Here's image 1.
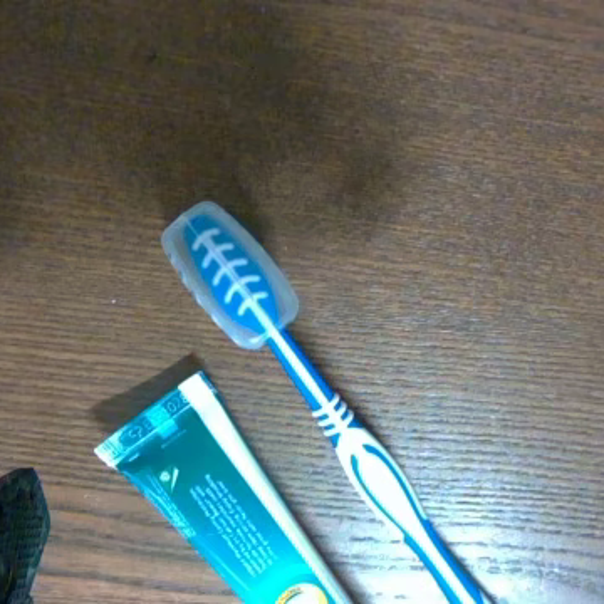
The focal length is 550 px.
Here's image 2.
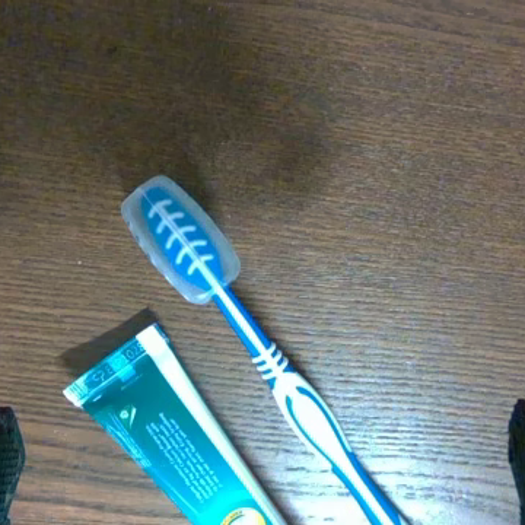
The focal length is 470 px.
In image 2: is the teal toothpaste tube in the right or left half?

left

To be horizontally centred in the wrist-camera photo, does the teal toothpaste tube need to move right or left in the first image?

right

